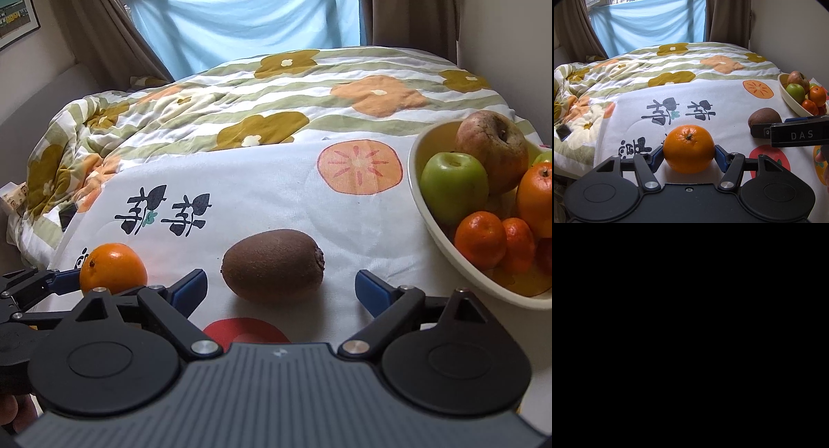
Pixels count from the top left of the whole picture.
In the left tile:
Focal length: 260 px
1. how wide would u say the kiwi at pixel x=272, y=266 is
4.5 cm
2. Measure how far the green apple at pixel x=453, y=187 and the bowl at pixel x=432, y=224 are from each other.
3.0 cm
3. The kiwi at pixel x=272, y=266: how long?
6.5 cm
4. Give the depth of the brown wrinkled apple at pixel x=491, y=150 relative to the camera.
13.7 cm
